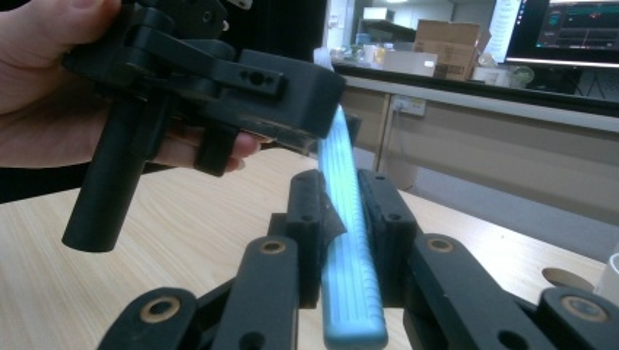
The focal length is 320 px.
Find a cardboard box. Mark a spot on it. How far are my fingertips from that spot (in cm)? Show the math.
Where the fingertips would meet: at (334, 193), depth ≈ 11.2 cm
Cardboard box: at (456, 40), depth ≈ 171.4 cm
Ahead = object depth − fingertip depth = 171.4 − 11.2 = 160.2 cm
Right of the fingertips ≈ 79.0 cm
Down from the fingertips ≈ -74.0 cm
Total distance = √(ahead² + right² + down²) = √(160.2² + 79.0² + (-74.0)²) = 193.3 cm
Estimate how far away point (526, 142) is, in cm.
130.5
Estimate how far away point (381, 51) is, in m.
1.83
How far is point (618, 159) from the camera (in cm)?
113.9
